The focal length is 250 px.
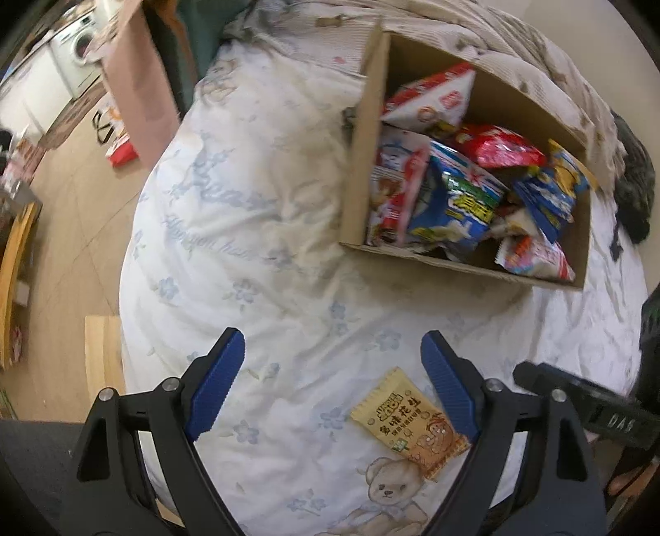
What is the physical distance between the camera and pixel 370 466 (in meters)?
0.169

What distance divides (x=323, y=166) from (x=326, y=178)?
18 mm

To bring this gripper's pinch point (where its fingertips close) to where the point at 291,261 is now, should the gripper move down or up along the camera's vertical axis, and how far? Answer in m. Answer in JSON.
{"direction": "up", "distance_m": 0.038}

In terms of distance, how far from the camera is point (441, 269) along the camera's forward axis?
0.249 metres

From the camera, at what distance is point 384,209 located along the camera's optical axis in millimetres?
199

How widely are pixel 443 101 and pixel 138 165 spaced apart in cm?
110.2

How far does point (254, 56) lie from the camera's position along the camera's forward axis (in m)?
0.342

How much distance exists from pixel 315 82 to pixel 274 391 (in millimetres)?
433

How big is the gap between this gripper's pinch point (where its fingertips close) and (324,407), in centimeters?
10.1

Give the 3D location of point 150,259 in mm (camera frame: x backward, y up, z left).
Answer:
(-209, 5, 183)

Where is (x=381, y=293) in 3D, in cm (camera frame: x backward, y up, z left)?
(-23.2, -2.7, -4.6)

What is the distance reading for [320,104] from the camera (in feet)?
1.046

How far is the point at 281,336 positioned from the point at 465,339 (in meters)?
0.182

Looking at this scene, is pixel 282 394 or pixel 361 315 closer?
pixel 282 394

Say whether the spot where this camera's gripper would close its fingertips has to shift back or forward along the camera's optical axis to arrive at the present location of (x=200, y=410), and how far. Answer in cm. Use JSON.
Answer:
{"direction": "back", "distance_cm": 6.8}

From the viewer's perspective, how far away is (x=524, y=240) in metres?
0.204

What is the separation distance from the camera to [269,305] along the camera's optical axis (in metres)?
0.212

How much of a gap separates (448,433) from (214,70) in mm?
616

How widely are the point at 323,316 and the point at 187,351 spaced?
124 millimetres

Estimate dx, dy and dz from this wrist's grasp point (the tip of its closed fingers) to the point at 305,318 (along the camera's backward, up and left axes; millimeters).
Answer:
(-83, -11, 22)

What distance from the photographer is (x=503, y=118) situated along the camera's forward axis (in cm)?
20.4

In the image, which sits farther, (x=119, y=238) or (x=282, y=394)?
(x=119, y=238)

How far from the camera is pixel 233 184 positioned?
0.813 feet

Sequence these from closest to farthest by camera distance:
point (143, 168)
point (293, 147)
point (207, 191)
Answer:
point (207, 191), point (293, 147), point (143, 168)

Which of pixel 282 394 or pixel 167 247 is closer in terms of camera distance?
pixel 282 394

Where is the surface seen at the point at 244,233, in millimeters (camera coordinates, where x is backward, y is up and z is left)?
(-231, 29, 83)

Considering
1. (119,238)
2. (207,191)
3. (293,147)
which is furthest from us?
(119,238)
